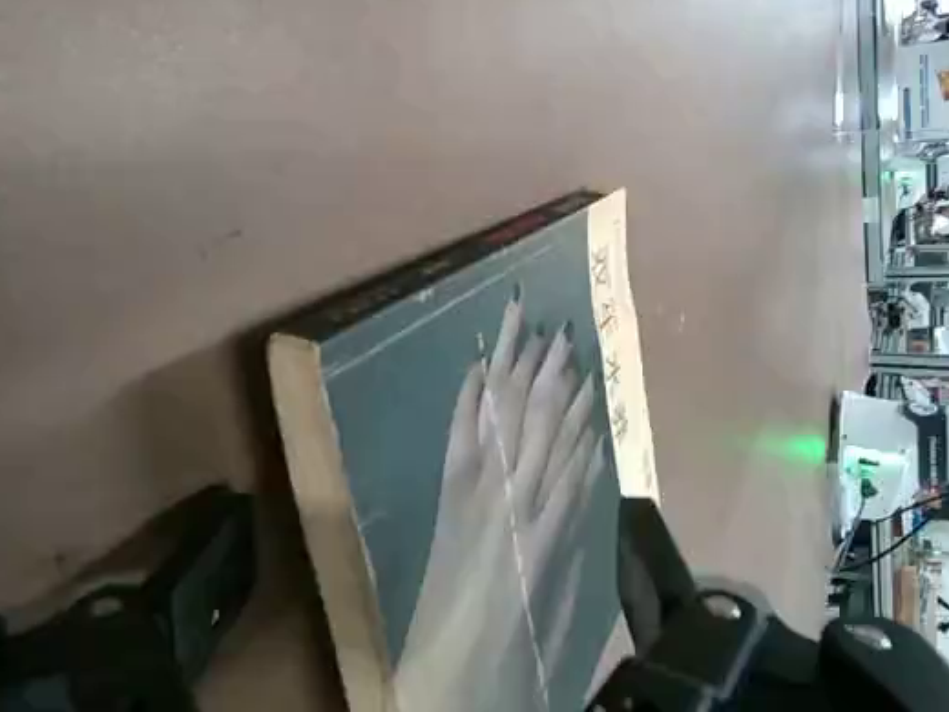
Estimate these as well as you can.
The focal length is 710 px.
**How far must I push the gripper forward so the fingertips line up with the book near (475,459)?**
3.2 centimeters.

